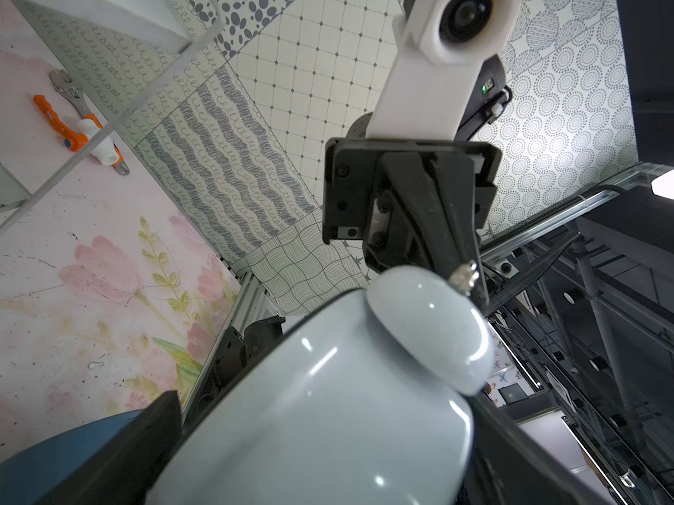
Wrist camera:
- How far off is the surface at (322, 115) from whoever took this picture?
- 62.0 centimetres
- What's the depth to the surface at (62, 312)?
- 32.6 centimetres
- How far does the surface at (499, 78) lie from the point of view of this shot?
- 21.5 centimetres
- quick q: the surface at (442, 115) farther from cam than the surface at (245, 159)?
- no
